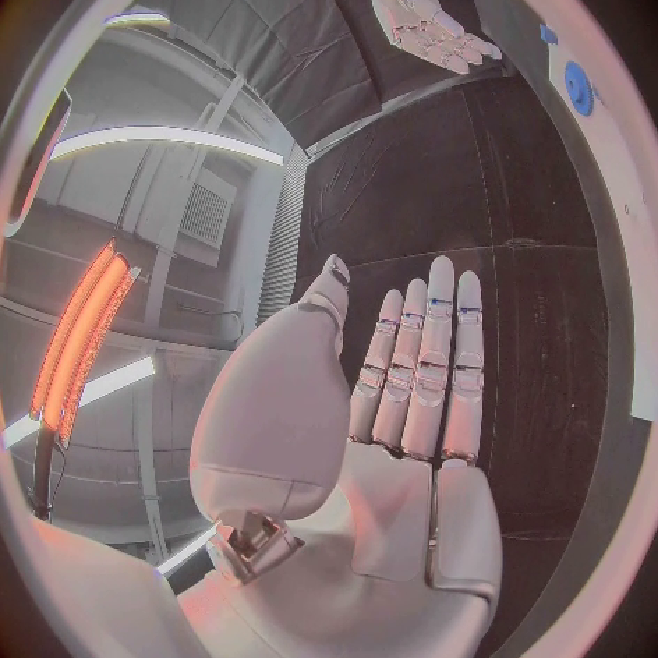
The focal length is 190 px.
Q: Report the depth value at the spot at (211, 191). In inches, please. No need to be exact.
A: 63
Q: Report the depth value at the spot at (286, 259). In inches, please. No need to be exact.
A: 49
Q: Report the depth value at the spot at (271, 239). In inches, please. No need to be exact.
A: 57
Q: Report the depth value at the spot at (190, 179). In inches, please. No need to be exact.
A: 49
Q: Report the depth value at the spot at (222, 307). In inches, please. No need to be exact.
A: 77
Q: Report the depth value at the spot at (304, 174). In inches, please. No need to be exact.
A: 49
